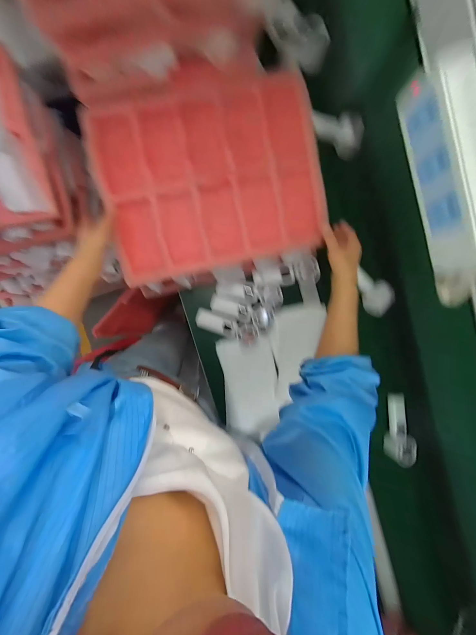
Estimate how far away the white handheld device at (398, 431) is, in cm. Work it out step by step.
Endpoints: (400, 393), (400, 466)
True size ≈ 19.3 cm
Size in the image = 466 - 393 = 73 px
Focal length ≈ 250 px
Depth = focal length × true size / size in the image = 250 × 19.3 / 73 = 66.1 cm
